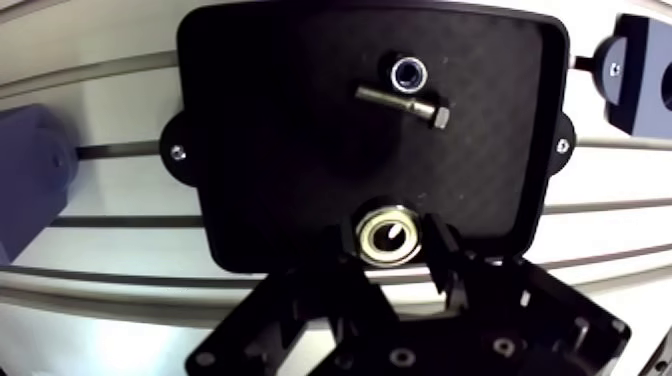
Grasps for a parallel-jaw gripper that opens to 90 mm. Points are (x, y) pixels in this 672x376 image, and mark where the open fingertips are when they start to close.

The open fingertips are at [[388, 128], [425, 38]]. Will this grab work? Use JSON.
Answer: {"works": true}

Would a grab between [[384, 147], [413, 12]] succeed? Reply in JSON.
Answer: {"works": true}

